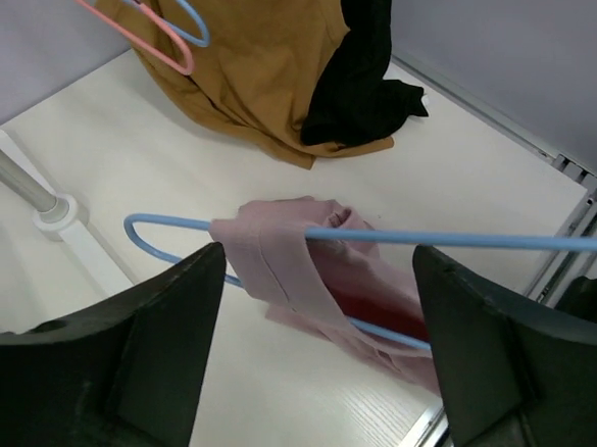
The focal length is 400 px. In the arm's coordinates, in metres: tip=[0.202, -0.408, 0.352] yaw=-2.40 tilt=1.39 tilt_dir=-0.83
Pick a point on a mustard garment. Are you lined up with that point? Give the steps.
Mustard garment: pixel (270, 12)
Going straight down, the gripper lands at: (314, 373)
Offset right in the image ≈ -0.065 m
Offset up in the image ≈ 0.379 m
Image right, in the arm's axes = (cos(yaw), sin(yaw)) = (cos(-2.40), sin(-2.40)) = (-0.737, -0.675)
Image up, in the arm's axes = (-sin(yaw), cos(yaw)) = (0.675, -0.737)
Move = offset right × image right + offset up × image up = -0.065 × (-0.737, -0.675) + 0.379 × (0.675, -0.737) = (0.304, -0.235) m
New position = tip + move = (0.202, -0.408) + (0.304, -0.235) = (0.506, -0.643) m
Length of the move = √(0.304² + (-0.235)²) = 0.384 m
Lined up (within 0.02 m)? 0.384 ≥ 0.02, so no
